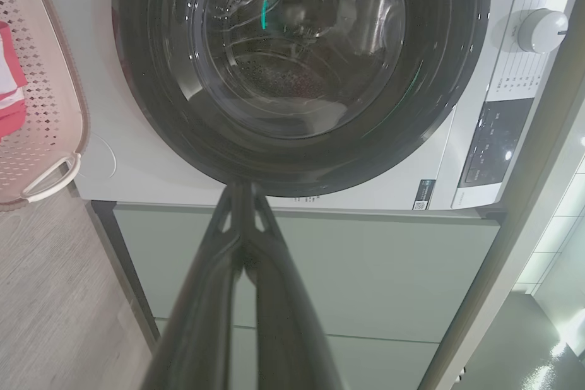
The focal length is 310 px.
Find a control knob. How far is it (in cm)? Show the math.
Pixel: (542, 31)
Opposite edges: (537, 52), (545, 9)
Size in the image = sqrt((545 - 537)^2 + (52 - 9)^2) = 44 px
Physical size ≈ 5.6 cm
Depth = focal length * physical size / size in the image = 310 * 5.6 / 44 = 39.5 cm
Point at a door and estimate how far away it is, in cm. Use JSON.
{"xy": [442, 62], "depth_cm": 41.5}
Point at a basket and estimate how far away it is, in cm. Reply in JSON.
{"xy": [57, 81], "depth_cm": 49.3}
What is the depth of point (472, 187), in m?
0.55
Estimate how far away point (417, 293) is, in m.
0.72
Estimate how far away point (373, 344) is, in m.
0.84
